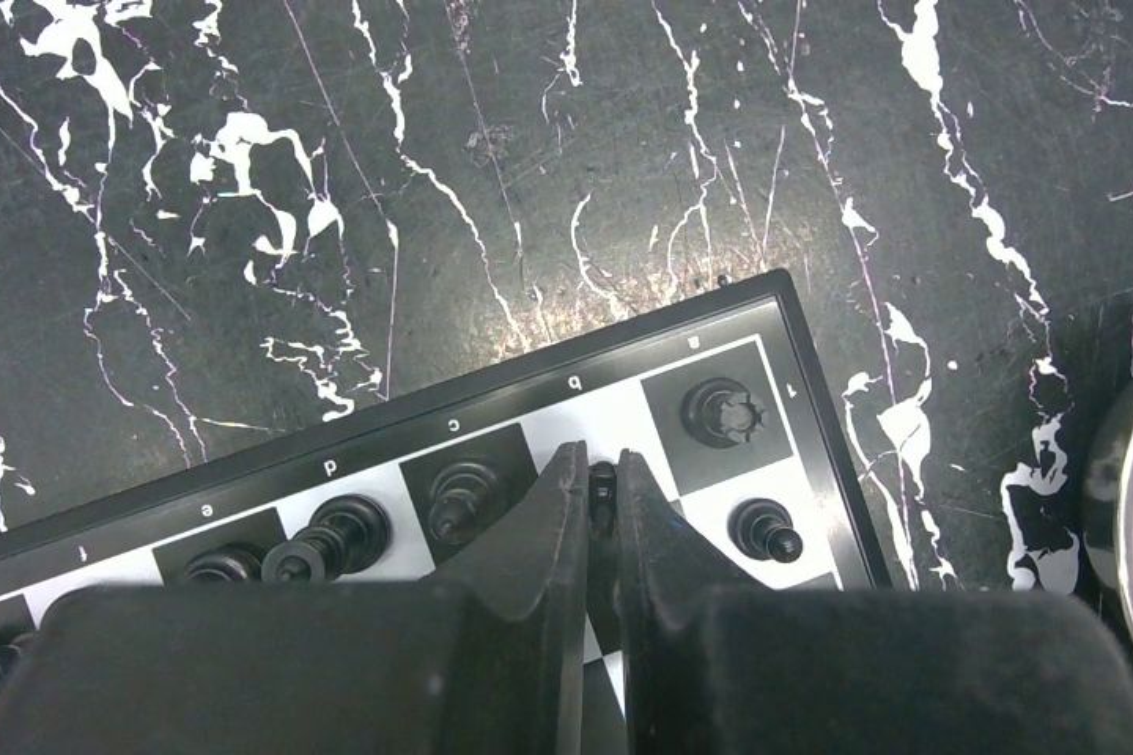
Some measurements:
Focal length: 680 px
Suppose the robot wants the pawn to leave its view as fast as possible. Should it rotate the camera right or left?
Left
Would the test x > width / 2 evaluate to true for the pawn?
Yes
